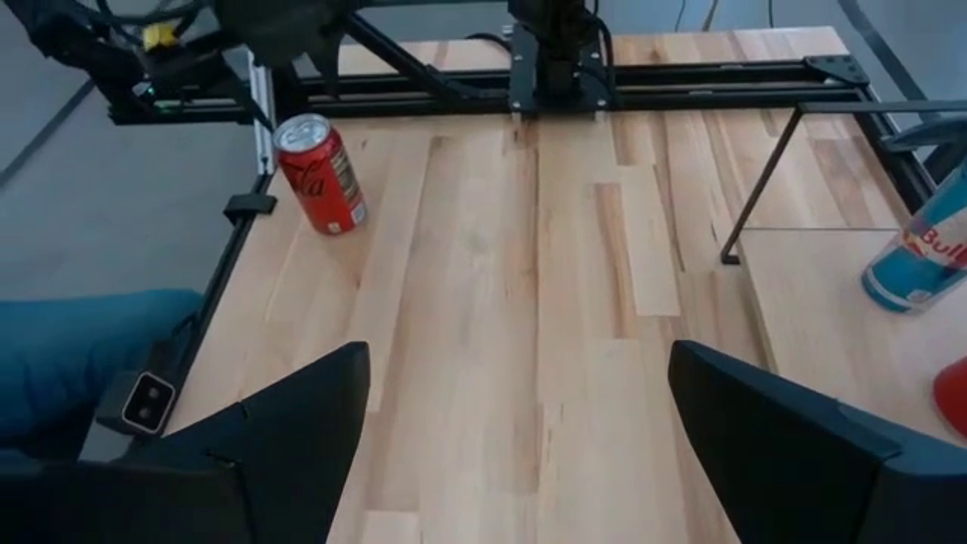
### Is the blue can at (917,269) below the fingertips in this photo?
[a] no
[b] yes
a

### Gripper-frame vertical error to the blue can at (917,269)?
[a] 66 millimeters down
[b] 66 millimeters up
a

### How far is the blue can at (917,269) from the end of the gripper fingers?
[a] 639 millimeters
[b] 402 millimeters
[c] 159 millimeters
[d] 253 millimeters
b

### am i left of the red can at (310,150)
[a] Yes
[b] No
b

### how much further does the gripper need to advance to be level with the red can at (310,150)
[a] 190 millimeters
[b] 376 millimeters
b

